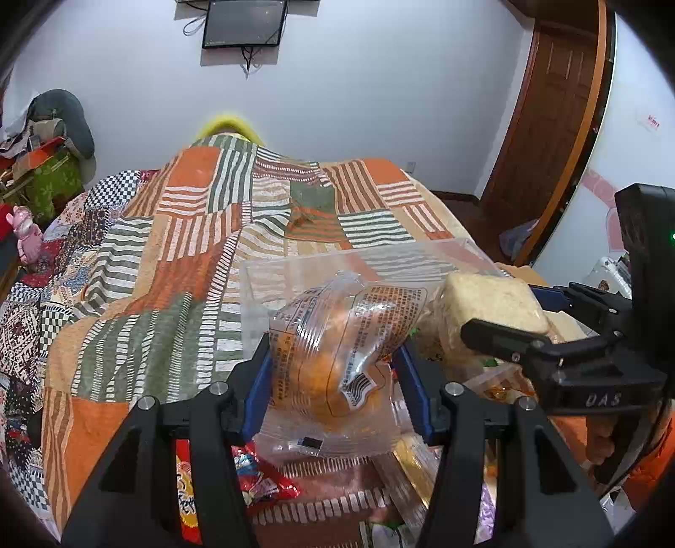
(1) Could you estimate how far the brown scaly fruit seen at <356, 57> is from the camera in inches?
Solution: No brown scaly fruit in view, so I can't say.
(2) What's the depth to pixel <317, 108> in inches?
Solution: Somewhere near 50.6 inches.
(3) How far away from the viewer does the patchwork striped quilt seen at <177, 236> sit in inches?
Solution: 17.1 inches, roughly.
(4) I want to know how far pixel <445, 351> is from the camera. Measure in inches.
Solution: Its depth is about 5.9 inches.
